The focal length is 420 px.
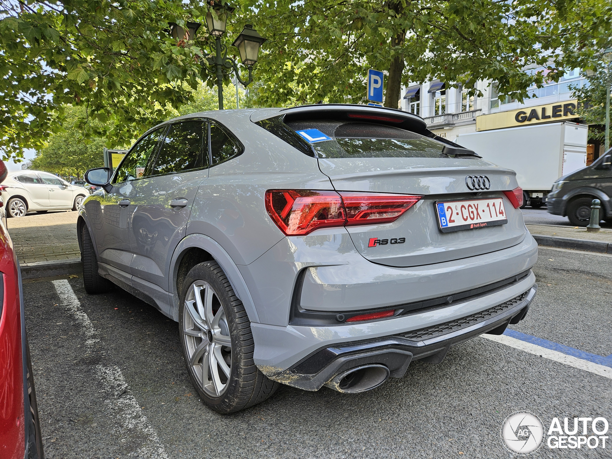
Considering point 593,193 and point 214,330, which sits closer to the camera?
point 214,330

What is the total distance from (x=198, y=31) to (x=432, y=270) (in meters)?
9.16

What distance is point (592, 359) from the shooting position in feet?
9.08

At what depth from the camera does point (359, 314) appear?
1.72 metres

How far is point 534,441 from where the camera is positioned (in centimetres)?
194

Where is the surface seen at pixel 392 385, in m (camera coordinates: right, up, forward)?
(0.51, -0.92, 2.46)

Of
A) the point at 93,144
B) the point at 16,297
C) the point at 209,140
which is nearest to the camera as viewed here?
the point at 16,297

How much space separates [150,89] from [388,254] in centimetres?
696

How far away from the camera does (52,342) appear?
3.18m

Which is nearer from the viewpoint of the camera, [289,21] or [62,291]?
[62,291]

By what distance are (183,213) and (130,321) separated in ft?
5.57

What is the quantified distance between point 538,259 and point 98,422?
627 cm

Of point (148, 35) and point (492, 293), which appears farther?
point (148, 35)

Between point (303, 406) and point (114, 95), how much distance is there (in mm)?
6120

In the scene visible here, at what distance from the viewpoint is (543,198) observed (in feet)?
53.4

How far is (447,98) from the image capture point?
30.2m

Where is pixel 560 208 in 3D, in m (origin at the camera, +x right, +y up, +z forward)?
(6.45, 0.52, 10.58)

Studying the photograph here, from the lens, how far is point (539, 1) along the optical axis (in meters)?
8.20

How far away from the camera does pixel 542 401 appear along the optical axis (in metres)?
2.25

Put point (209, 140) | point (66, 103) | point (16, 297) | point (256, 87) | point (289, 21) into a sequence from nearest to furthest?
point (16, 297)
point (209, 140)
point (66, 103)
point (289, 21)
point (256, 87)

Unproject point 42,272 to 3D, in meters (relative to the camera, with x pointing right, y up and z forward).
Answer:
(-3.37, -0.56, 5.36)

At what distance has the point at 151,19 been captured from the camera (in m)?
6.48

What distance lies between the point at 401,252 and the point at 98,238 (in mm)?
3208
